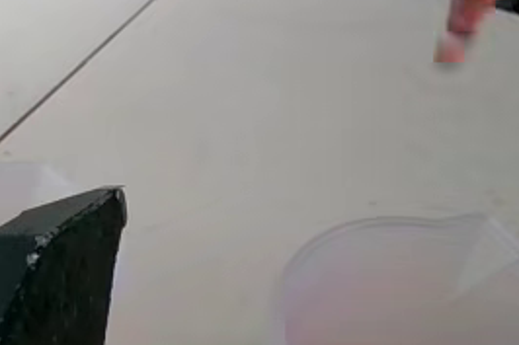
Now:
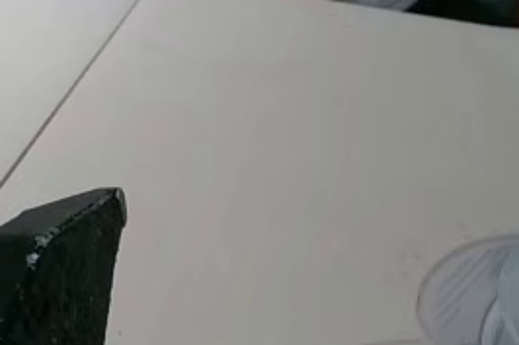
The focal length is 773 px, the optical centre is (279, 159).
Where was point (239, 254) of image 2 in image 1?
[273, 178]
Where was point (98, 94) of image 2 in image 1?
[159, 23]
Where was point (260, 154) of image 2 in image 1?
[305, 98]
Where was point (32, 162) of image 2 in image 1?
[89, 71]
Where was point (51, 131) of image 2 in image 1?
[111, 48]
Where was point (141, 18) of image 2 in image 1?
out of view
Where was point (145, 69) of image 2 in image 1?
[206, 9]
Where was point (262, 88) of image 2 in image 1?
[315, 42]
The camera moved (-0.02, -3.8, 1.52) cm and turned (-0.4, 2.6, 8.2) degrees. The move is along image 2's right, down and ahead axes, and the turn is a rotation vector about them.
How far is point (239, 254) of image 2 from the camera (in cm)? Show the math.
Match in image 1: (273, 178)
Lens distortion: small
Corrected for the turn = (273, 178) rotated by (0.4, -2.6, -8.2) degrees = (240, 176)
Disparity in y = 176 - 254 = -78 px
Pixels from centre = 176 - 159 = 17 px
Depth = (focal length · move down - pixels from centre · move ahead) / disparity = (773 · (-3.8) - 17 · 1.52) / (-78) = (-2937.4 - 25.84) / (-78) = -2963.24 / (-78) = 38.0 cm
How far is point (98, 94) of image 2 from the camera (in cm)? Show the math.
Match in image 1: (159, 23)
Lens distortion: small
Corrected for the turn = (159, 23) rotated by (0.4, -2.6, -8.2) degrees = (104, 37)
Disparity in y = 37 - 94 = -57 px
Pixels from centre = 37 - 159 = -122 px
Depth = (focal length · move down - pixels from centre · move ahead) / disparity = (773 · (-3.8) - (-122) · 1.52) / (-57) = (-2937.4 - (-185.44)) / (-57) = -2751.96 / (-57) = 48.3 cm
